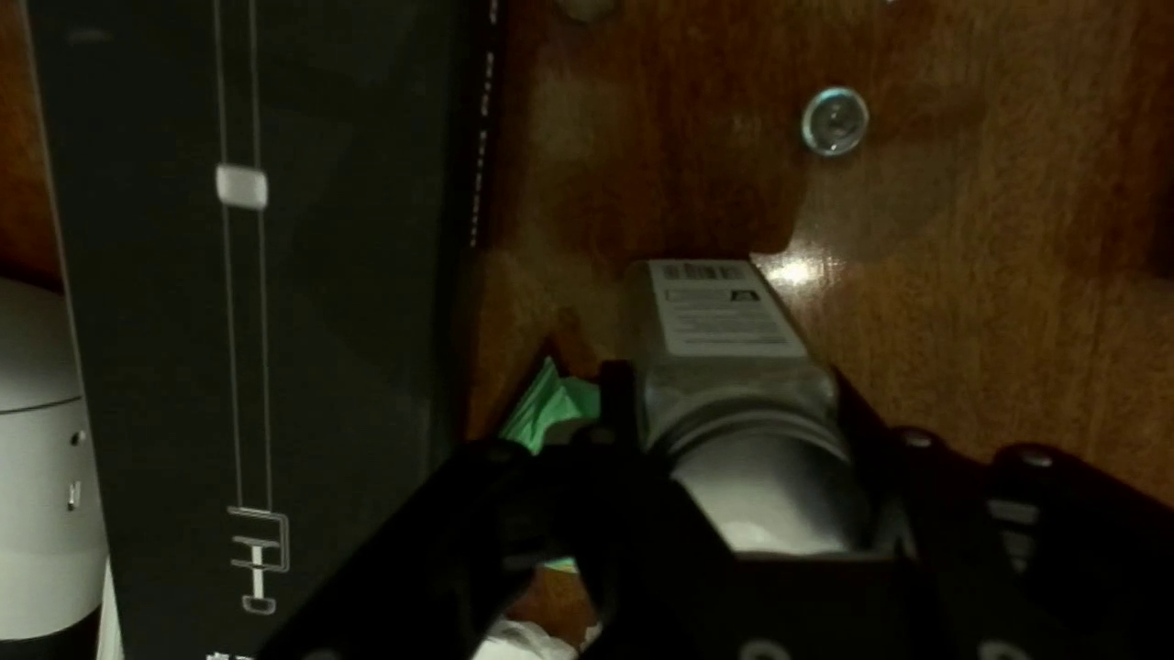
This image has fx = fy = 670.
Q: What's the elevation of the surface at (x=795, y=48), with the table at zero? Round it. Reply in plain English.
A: It's 0.00 m up.
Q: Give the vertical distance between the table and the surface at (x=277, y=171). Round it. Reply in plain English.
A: It's 0.06 m up.
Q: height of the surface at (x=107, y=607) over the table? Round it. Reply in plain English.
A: It's 0.06 m up.
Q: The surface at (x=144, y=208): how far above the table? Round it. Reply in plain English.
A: Its height is 0.06 m.
